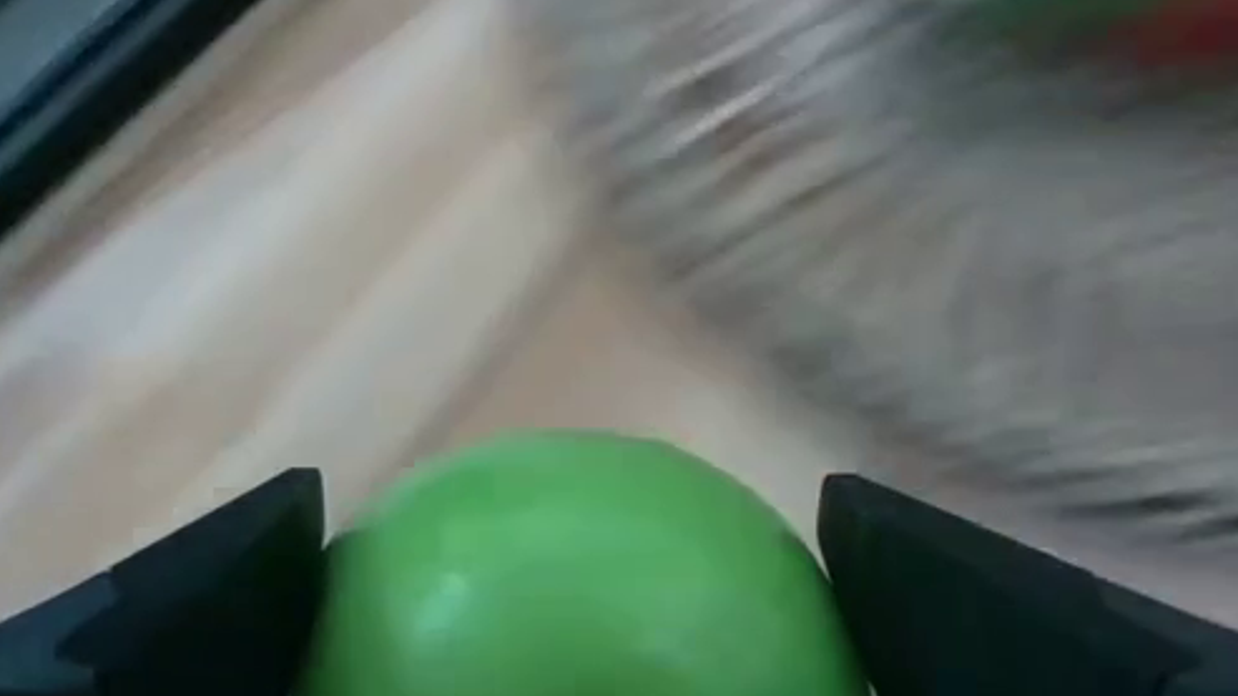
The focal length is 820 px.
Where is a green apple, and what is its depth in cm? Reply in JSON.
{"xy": [581, 654], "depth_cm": 8.2}
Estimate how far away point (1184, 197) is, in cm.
23.2
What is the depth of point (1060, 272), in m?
0.23
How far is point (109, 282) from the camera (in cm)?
24.0
